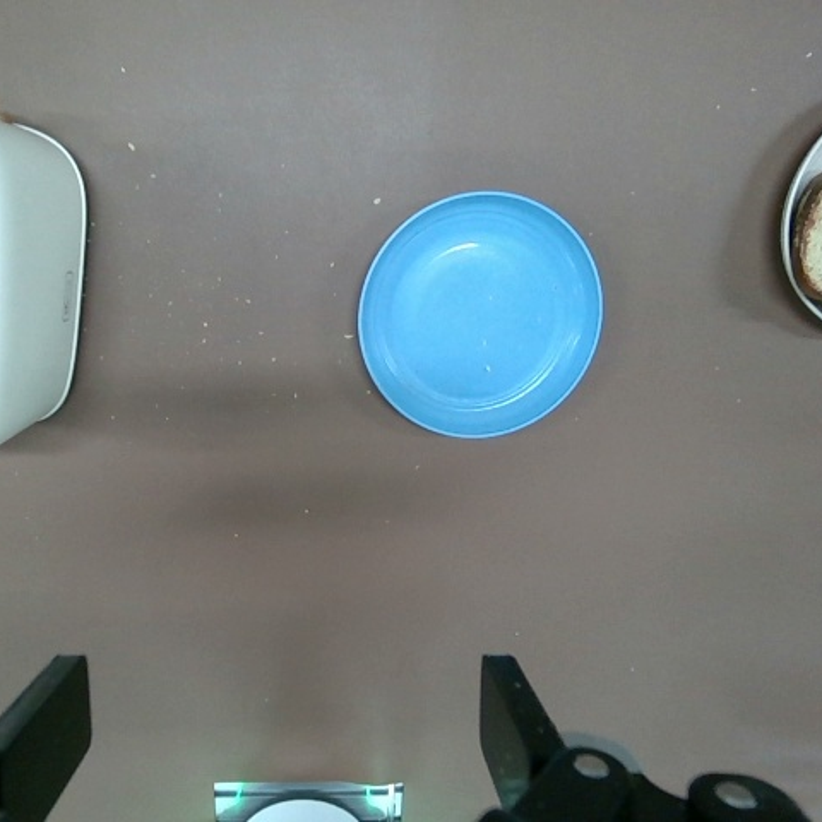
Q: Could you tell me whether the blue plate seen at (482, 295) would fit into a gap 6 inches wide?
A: No
